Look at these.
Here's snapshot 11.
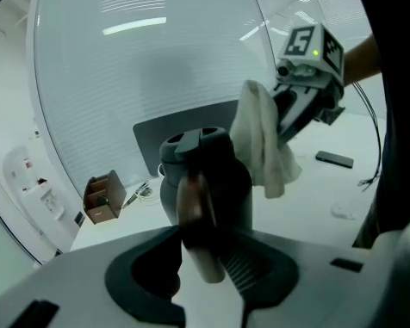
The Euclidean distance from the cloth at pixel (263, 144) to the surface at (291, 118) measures six centimetres.
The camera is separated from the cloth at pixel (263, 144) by fifteen centimetres.
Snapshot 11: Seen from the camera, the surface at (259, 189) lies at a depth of thirty-seven centimetres.
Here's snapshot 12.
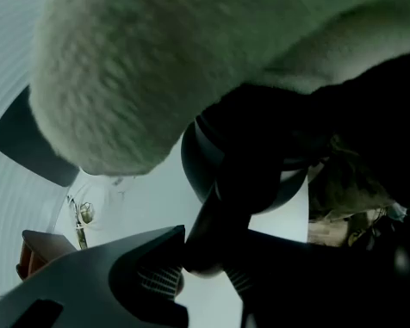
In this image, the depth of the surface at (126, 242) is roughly five centimetres.
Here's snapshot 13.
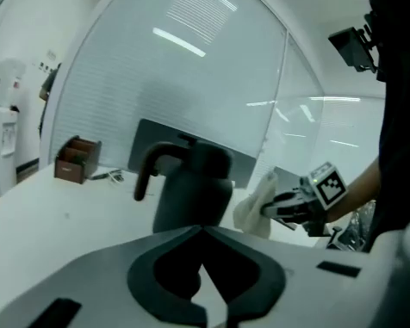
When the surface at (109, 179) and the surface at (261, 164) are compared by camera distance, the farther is the surface at (261, 164).
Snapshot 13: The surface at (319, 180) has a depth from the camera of twenty centimetres.
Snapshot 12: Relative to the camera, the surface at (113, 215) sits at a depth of twenty-four centimetres.
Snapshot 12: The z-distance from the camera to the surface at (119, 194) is twenty-six centimetres.
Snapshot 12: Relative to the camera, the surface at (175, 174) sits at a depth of twenty-eight centimetres.
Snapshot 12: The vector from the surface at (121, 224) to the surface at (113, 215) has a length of three centimetres.
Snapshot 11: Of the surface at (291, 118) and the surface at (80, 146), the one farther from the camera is the surface at (80, 146).
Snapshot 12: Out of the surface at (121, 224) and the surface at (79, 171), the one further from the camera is the surface at (79, 171).
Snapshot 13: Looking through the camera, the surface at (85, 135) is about forty-three centimetres away.
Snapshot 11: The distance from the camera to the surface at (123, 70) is forty centimetres.
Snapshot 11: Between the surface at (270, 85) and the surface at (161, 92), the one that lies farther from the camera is the surface at (270, 85).
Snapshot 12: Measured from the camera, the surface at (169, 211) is twenty-five centimetres away.
